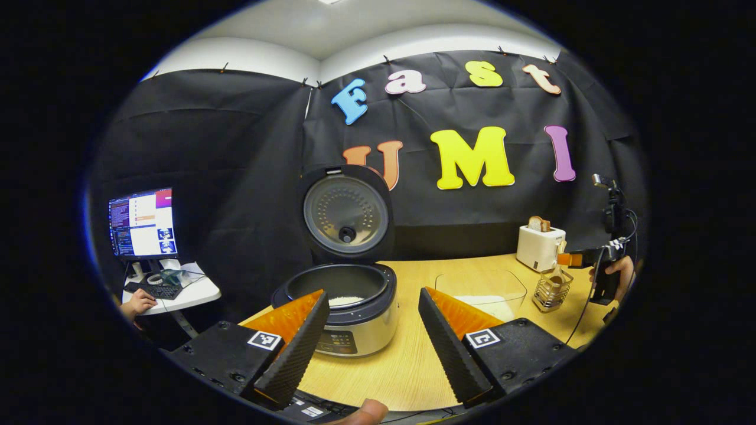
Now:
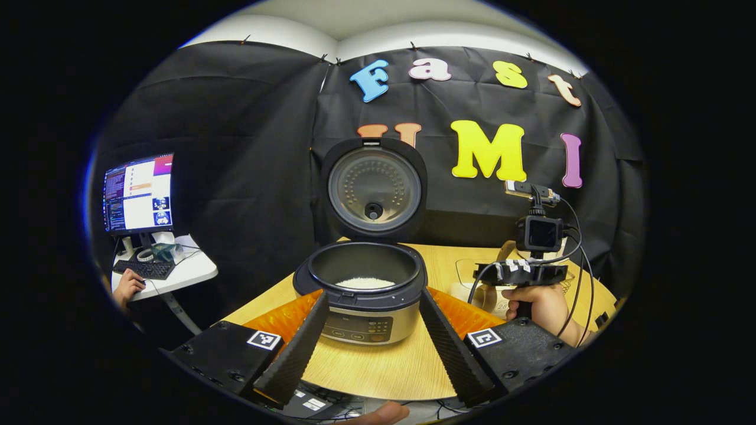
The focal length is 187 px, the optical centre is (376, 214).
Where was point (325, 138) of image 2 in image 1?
[314, 164]
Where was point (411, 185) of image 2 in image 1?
[378, 206]
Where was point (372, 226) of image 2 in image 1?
[348, 249]
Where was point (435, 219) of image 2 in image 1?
[426, 234]
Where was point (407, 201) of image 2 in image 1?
[377, 222]
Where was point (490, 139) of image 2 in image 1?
[471, 146]
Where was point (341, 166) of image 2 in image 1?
[311, 195]
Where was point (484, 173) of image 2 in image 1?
[469, 182]
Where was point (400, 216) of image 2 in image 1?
[373, 238]
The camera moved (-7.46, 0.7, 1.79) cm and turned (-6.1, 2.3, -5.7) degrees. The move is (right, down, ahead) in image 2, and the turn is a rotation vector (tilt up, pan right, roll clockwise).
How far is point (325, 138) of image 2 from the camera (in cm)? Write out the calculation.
Match in image 1: (314, 164)
Lens distortion: too large to triangulate
Depth ≈ 87.3 cm
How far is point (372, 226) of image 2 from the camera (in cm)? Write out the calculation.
Match in image 1: (348, 249)
Lens distortion: small
With the camera's turn undone = (348, 249) rotated by (6.1, -2.3, 5.7) degrees = (338, 226)
Disparity in x = 338 − 372 = -34 px
Pixels from centre = 338 − 376 = -38 px
Depth = (focal length × move right − pixels from centre × move ahead) / disparity = (187 × (-7.46) − (-38) × 1.79) / (-34) = (-1395.02 − (-68.02)) / (-34) = -1327 / (-34) = 39.0 cm
